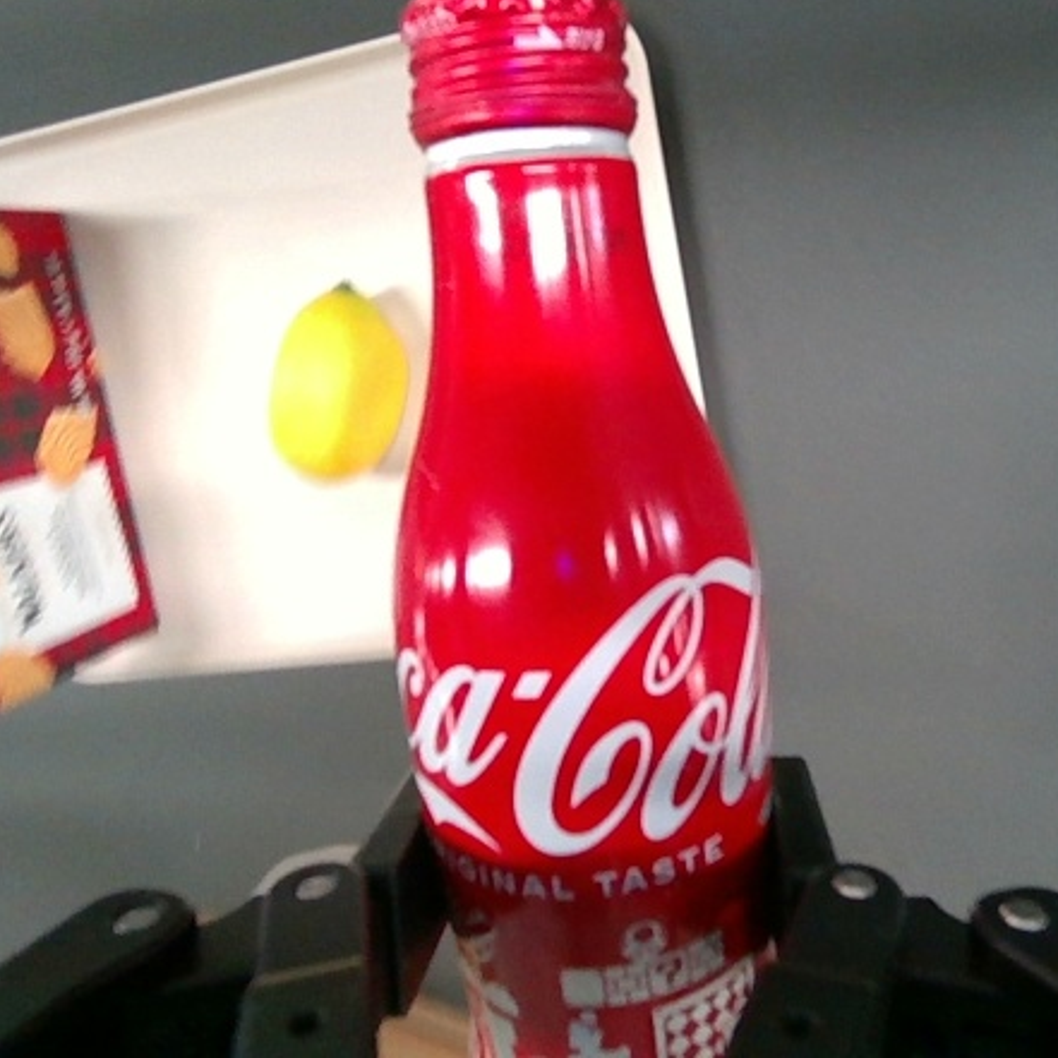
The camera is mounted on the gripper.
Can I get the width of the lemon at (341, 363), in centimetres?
5.5
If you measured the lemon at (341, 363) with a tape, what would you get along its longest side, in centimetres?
8.0
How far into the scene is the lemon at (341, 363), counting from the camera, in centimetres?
37.3
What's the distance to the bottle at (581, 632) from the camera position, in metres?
0.097
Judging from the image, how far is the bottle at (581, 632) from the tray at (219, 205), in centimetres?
40.1
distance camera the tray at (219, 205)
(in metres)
0.419
